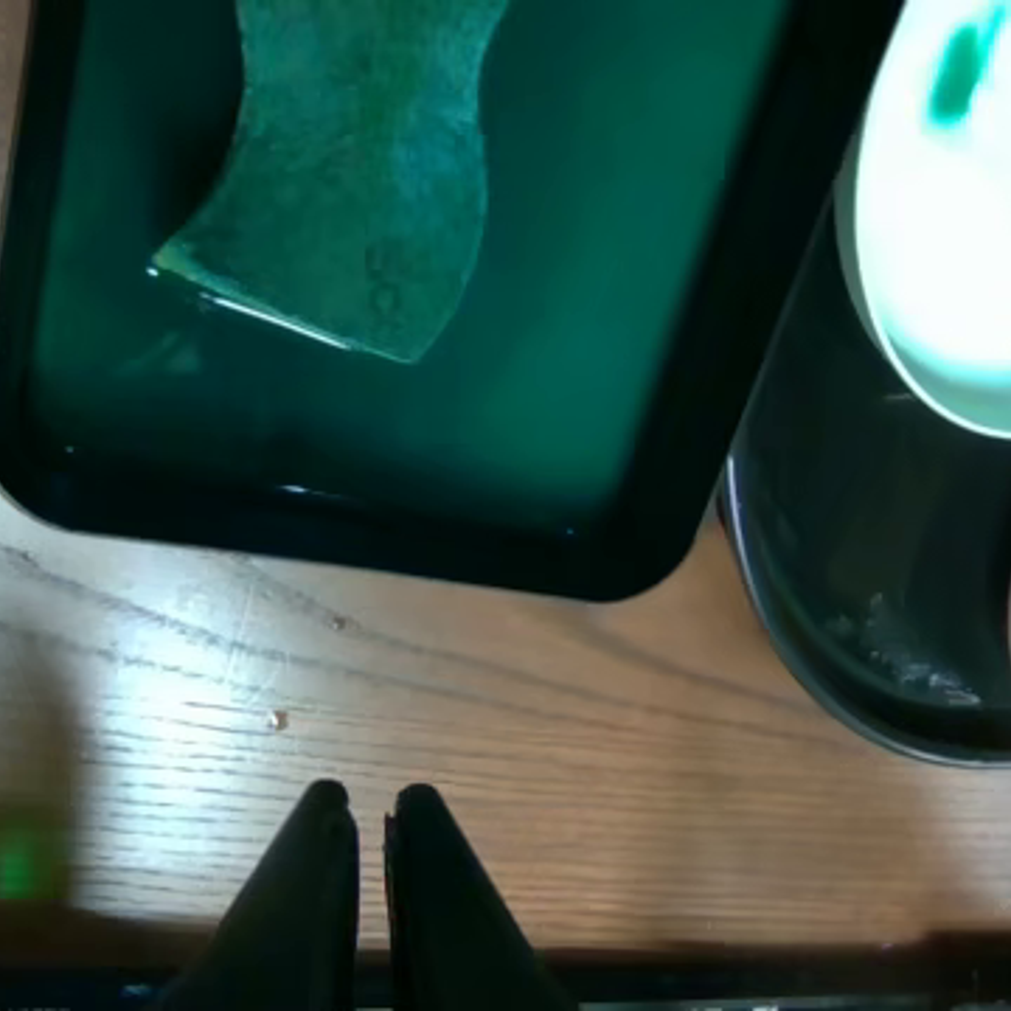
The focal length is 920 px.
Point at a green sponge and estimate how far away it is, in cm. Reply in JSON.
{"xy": [329, 237], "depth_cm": 20.7}
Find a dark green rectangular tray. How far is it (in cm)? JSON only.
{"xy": [498, 464], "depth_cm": 27.0}
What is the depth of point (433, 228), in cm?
21.3
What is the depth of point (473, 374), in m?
0.259
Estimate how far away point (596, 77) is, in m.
0.237
